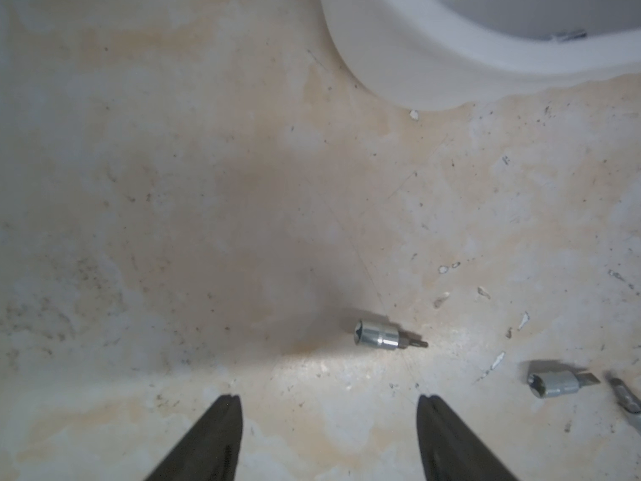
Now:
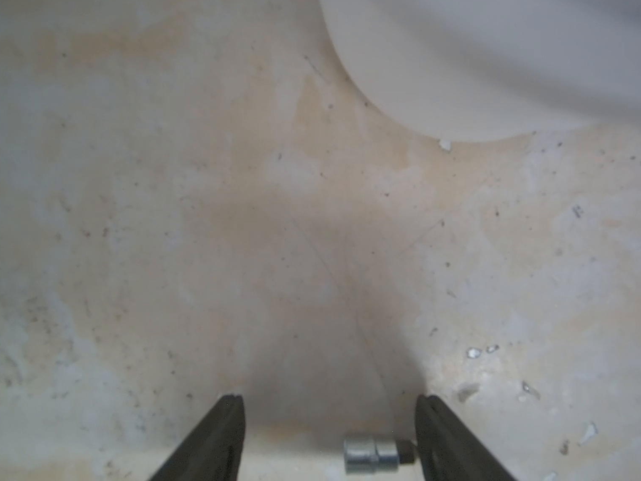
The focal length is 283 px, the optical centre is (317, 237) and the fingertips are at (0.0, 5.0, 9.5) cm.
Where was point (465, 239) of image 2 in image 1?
[432, 185]
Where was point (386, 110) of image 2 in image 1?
[372, 87]
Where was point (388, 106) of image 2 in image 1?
[373, 83]
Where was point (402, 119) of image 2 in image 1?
[383, 96]
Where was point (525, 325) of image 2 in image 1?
[477, 245]
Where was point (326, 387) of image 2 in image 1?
[337, 308]
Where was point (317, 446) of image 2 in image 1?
[333, 356]
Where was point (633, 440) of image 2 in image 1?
[552, 321]
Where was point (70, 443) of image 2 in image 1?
[122, 383]
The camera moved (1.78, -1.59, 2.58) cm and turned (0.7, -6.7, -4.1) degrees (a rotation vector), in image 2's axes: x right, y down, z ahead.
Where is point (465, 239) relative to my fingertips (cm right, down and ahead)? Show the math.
Same point in image 1: (432, 185)
Lens distortion: small, but non-square pixels can throw off triangulation
Depth ~ 8.8 cm
Right of the camera = (x - centre x) * depth / focal length = (465 - 317) * 8.8 / 283 = 4.6 cm
Down from the camera = (y - centre y) * depth / focal length = (239 - 237) * 8.8 / 283 = 0.1 cm
Offset = (right, down, depth) - fingertips = (4.6, 0.1, 8.8) - (0.0, 5.0, 9.5) = (4.6, -4.9, -0.7) cm
If I closed now, would that point be between the fingertips? no
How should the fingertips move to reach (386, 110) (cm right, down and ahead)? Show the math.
Same point in image 1: (372, 87)
Lens distortion: small
Without the rotation = (372, 87) rotated by (-0.7, 6.7, 4.1) degrees = (418, 92)
Disparity in x = 418 - 386 = 32 px
Pixels from centre = 418 - 317 = 101 px
Depth = (focal length * move right - pixels from centre * move ahead) / disparity = (283 * 1.78 - 101 * 2.58) / 32 = (503.74 - 260.58) / 32 = 243.16 / 32 = 7.6 cm
Right of the camera ~ 1.9 cm
Down from the camera ~ -3.2 cm
Offset = (right, down, depth) - fingertips = (1.9, -3.2, 7.6) - (0.0, 5.0, 9.5) = (1.9, -8.2, -1.9) cm
If I closed now, would that point be between the fingertips? no
